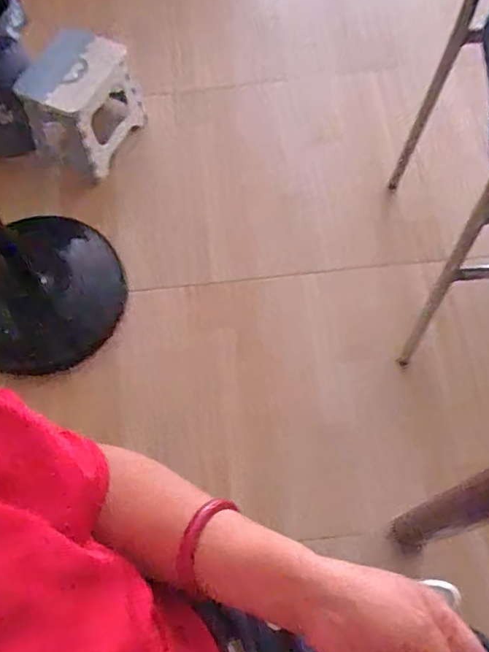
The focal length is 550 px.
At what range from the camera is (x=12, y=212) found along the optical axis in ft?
4.903

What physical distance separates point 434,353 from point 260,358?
1.211ft

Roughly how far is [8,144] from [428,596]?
131.2 centimetres

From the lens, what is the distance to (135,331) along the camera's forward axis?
3.737 ft

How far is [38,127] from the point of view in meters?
1.275

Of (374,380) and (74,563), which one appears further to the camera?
(374,380)

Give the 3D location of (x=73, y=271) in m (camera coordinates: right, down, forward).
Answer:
(-0.388, -0.109, 1.269)

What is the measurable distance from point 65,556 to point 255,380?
0.883 m

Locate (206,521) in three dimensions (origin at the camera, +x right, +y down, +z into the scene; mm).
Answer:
(-28, 142, 372)

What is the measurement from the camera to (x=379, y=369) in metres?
1.159

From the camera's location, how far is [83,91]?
49.93 inches

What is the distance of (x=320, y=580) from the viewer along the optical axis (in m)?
0.318

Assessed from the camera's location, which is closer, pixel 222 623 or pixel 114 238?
pixel 222 623

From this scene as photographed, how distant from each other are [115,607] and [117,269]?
3.625 ft

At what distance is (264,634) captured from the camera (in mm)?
387

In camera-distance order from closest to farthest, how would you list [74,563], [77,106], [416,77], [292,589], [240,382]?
1. [74,563]
2. [292,589]
3. [240,382]
4. [77,106]
5. [416,77]

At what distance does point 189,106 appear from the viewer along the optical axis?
151.4cm

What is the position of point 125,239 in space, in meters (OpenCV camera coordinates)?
(-0.328, -0.218, 1.554)

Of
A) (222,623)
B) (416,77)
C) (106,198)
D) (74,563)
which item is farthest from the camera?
(416,77)

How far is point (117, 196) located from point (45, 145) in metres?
0.239

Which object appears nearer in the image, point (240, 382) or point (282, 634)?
point (282, 634)

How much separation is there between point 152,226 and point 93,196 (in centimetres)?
18.5

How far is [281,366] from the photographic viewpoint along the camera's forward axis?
115.7cm
